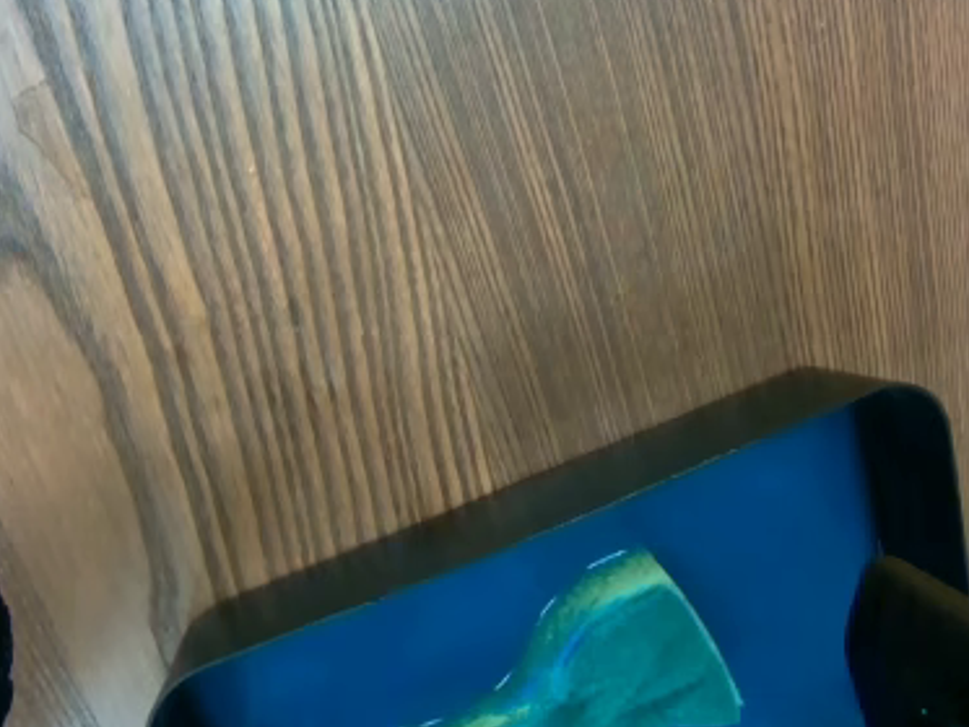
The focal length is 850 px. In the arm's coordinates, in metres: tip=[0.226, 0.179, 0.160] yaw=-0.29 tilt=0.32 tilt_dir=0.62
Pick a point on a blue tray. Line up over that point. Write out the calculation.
Blue tray: at (819, 489)
Going straight down, the gripper lands at: (314, 302)
Error right in the picture ≈ 0.184 m
Error up in the picture ≈ -0.075 m
Picture right, in the arm's axes = (cos(yaw), sin(yaw)) = (cos(-0.29), sin(-0.29)) = (0.958, -0.286)
Picture up, in the arm's axes = (-sin(yaw), cos(yaw)) = (0.286, 0.958)
Move = error right × picture right + error up × picture up = 0.184 × (0.958, -0.286) + (-0.075) × (0.286, 0.958) = (0.155, -0.124) m
Target = tip + move = (0.226, 0.179) + (0.155, -0.124) = (0.381, 0.055) m
Distance to move = √(0.155² + (-0.124)²) = 0.198 m
Lined up to begin with (within 0.02 m)? 0.198 ≥ 0.02, so no
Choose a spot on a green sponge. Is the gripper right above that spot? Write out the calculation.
Green sponge: at (611, 655)
Going straight down, the gripper lands at: (314, 302)
Error right in the picture ≈ 0.093 m
Error up in the picture ≈ -0.115 m
Picture right, in the arm's axes = (cos(yaw), sin(yaw)) = (cos(-0.29), sin(-0.29)) = (0.958, -0.286)
Picture up, in the arm's axes = (-sin(yaw), cos(yaw)) = (0.286, 0.958)
Move = error right × picture right + error up × picture up = 0.093 × (0.958, -0.286) + (-0.115) × (0.286, 0.958) = (0.056, -0.137) m
Target = tip + move = (0.226, 0.179) + (0.056, -0.137) = (0.282, 0.042) m
Distance to move = √(0.056² + (-0.137)²) = 0.148 m
Lined up (within 0.02 m)? 0.148 ≥ 0.02, so no
